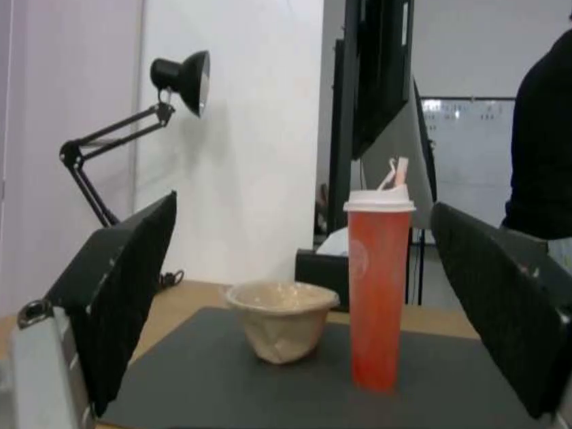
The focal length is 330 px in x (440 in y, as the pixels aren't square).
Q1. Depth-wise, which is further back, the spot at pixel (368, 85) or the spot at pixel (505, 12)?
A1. The spot at pixel (505, 12)

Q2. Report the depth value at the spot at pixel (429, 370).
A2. 48.4 cm

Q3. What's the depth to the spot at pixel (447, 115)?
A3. 293.8 cm

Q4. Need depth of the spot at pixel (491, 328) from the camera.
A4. 10.6 cm

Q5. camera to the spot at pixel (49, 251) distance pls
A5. 96.0 cm

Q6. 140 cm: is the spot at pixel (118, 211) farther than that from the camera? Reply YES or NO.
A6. NO

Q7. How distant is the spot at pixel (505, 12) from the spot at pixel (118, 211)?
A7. 350.5 cm

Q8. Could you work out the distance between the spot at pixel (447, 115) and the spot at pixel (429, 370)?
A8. 285.4 cm

